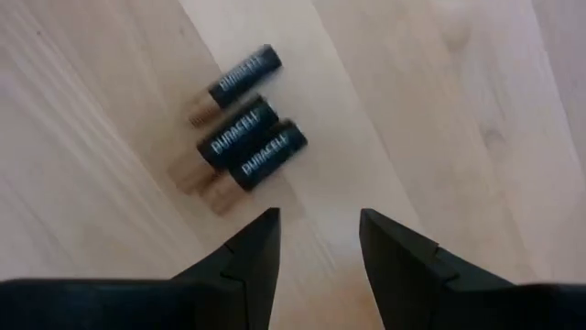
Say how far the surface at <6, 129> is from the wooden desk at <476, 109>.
roughly 190 millimetres

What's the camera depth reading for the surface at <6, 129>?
It's roughly 106 millimetres from the lens.

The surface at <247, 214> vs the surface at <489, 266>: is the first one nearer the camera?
Yes

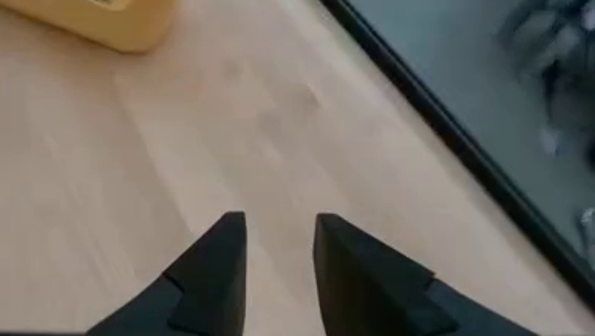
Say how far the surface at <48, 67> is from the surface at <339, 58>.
roughly 296 millimetres

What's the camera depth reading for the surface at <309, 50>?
It's roughly 531 millimetres from the lens.

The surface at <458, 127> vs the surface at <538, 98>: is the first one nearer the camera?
Yes

